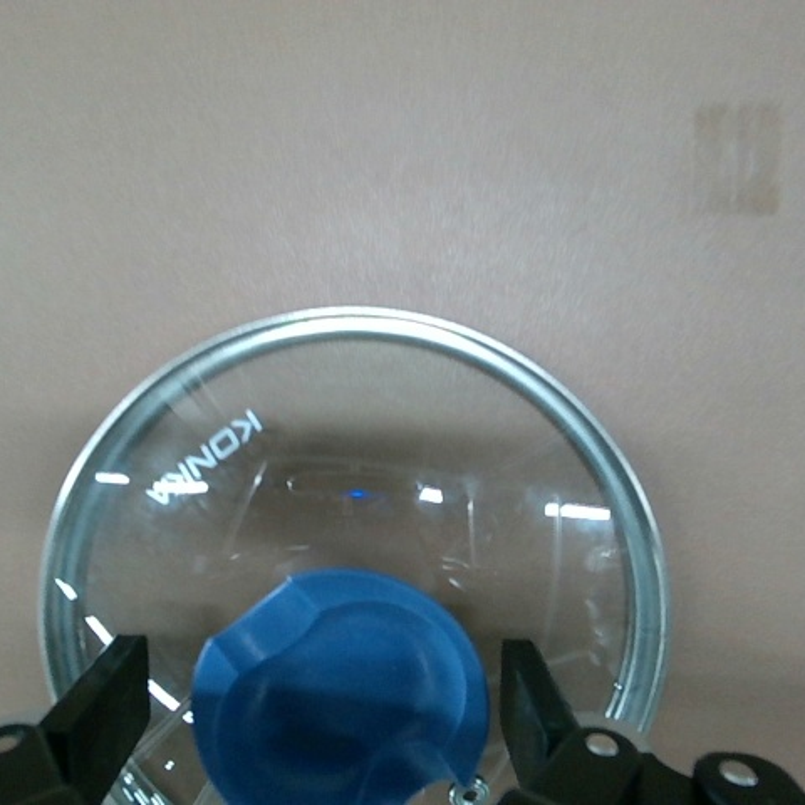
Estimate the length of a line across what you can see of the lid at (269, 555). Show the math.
Physical span: about 16.9 cm
Edges: (42, 594), (640, 493)
Apparent span = sqrt((640 - 42)^2 + (594 - 493)^2) = 606 px
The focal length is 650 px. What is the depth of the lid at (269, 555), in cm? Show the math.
Depth = focal length * physical span / apparent span = 650 * 16.9 / 606 = 18.1 cm
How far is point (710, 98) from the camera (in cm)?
17.2
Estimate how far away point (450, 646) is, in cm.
13.3
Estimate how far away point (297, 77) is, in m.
0.176
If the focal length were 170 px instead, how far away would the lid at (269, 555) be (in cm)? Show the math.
Depth = focal length * physical span / apparent span = 170 * 16.9 / 606 = 4.7 cm
